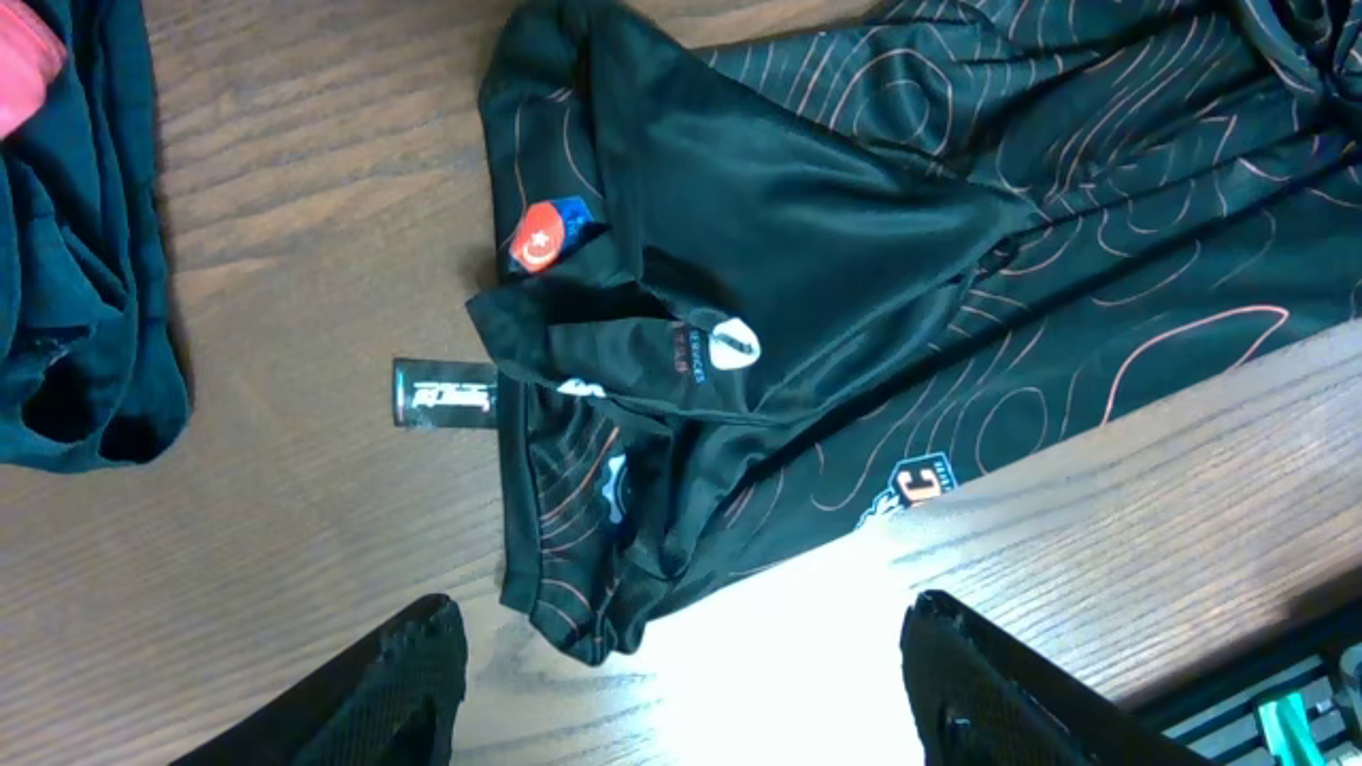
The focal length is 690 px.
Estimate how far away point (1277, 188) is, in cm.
33.1
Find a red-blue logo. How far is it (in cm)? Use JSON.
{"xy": [550, 237], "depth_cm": 28.8}
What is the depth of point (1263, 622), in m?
0.362
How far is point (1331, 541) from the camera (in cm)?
36.0
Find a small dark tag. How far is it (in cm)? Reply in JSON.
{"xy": [443, 394], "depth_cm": 31.3}
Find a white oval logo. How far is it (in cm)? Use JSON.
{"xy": [728, 343], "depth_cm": 27.1}
